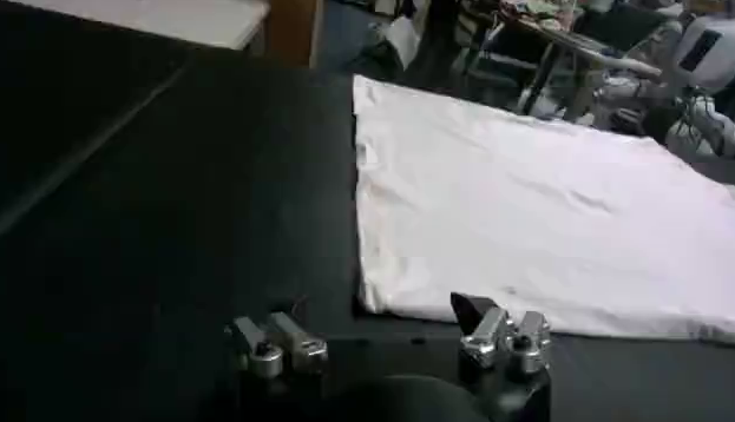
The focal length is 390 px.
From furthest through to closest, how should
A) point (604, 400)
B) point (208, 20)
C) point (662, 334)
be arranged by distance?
point (208, 20)
point (662, 334)
point (604, 400)

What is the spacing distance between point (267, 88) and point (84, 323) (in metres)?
0.439

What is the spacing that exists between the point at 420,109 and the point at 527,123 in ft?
0.624

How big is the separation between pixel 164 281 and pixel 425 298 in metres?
0.185

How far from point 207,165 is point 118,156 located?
8.2cm

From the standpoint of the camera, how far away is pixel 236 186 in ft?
1.212

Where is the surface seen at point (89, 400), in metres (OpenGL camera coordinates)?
(-0.140, -0.095, -0.193)

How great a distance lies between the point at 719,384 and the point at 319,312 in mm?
282

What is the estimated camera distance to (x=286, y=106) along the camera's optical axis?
54.8 centimetres

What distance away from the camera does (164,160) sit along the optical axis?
38.1 cm

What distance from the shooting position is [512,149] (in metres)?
0.556

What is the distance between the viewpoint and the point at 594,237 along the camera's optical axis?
401mm

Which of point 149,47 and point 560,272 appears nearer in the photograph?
point 560,272

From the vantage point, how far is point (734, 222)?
485 mm

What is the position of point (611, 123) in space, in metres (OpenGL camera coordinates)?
(1.987, 0.715, -3.171)

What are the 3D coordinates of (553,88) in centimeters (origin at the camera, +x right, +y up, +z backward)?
(152.0, 99.6, -317.9)

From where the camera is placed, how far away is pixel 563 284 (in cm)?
33.4

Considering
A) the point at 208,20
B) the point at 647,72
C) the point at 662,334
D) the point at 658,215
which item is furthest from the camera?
the point at 647,72

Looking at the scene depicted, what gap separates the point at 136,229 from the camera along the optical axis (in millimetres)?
298

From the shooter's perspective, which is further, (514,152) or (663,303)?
(514,152)

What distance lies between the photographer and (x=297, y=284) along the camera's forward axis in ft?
0.930

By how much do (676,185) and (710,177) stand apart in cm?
11.7

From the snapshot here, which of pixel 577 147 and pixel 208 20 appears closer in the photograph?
pixel 577 147
